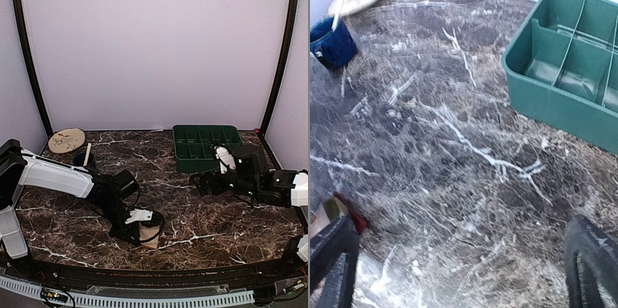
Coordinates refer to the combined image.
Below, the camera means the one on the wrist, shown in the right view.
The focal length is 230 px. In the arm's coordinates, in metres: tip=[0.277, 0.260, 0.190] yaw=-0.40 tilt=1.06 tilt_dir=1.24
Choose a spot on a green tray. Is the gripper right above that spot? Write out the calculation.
Green tray: pixel (576, 126)
Spot straight below the gripper: (483, 242)
Gap right in the picture ≈ 0.116 m
Gap up in the picture ≈ 0.123 m
Picture right, in the arm's axes = (cos(yaw), sin(yaw)) = (cos(-0.40), sin(-0.40)) = (0.921, -0.389)
Picture up, in the arm's axes = (-sin(yaw), cos(yaw)) = (0.389, 0.921)
Move = gap right · picture right + gap up · picture up = 0.116 · (0.921, -0.389) + 0.123 · (0.389, 0.921) = (0.155, 0.068) m
New position = tip + move = (0.277, 0.260) + (0.155, 0.068) = (0.432, 0.328) m
Length of the move = √(0.155² + 0.068²) = 0.169 m
Lined up (within 0.02 m)? 0.169 ≥ 0.02, so no
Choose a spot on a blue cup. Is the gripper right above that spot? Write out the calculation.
Blue cup: pixel (330, 42)
Spot straight below the gripper: (483, 242)
Gap right in the picture ≈ -0.265 m
Gap up in the picture ≈ 0.321 m
Picture right, in the arm's axes = (cos(yaw), sin(yaw)) = (cos(-0.40), sin(-0.40)) = (0.921, -0.389)
Picture up, in the arm's axes = (-sin(yaw), cos(yaw)) = (0.389, 0.921)
Move = gap right · picture right + gap up · picture up = -0.265 · (0.921, -0.389) + 0.321 · (0.389, 0.921) = (-0.119, 0.399) m
New position = tip + move = (0.277, 0.260) + (-0.119, 0.399) = (0.158, 0.659) m
Length of the move = √((-0.119)² + 0.399²) = 0.416 m
Lined up (within 0.02 m)? 0.416 ≥ 0.02, so no
